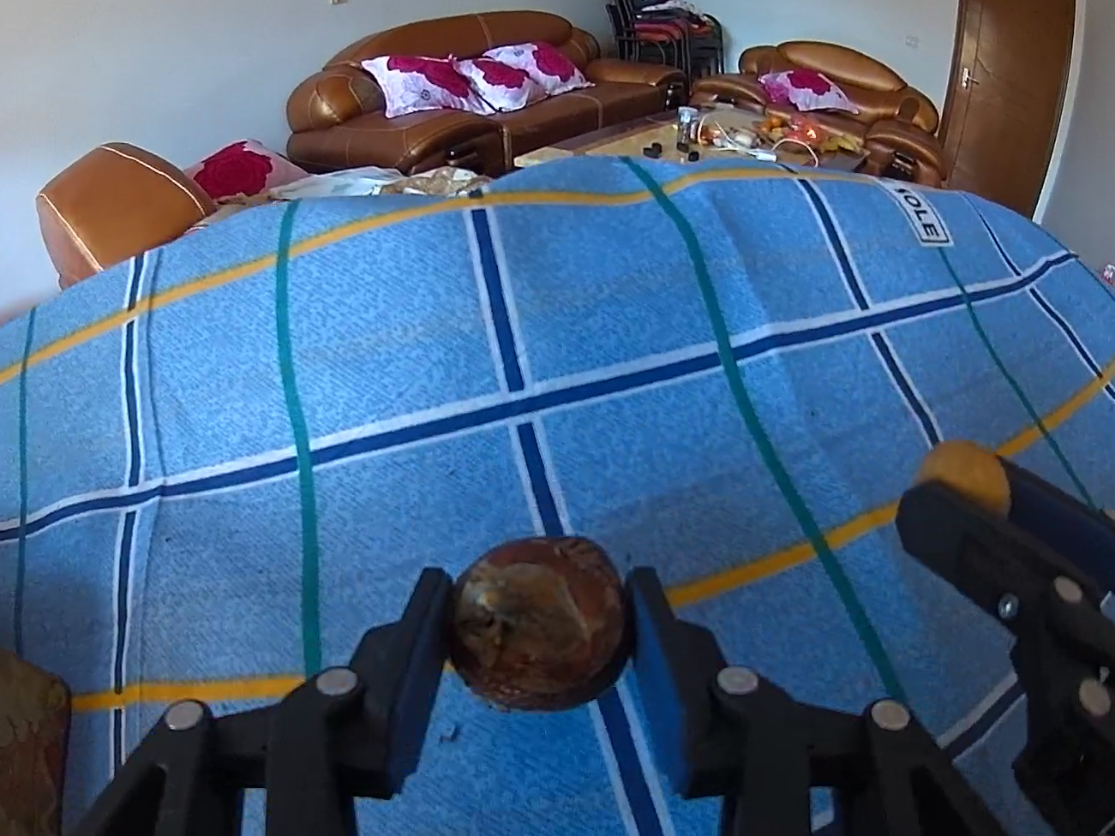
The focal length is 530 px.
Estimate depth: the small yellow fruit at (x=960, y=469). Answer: Around 9.1 cm.
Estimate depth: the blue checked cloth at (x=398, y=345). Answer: Around 17.2 cm.
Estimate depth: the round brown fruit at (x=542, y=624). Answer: Around 9.9 cm.
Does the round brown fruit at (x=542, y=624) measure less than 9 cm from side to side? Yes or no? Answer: yes
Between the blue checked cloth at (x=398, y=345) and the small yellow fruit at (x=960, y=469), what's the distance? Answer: About 17.0 cm apart.
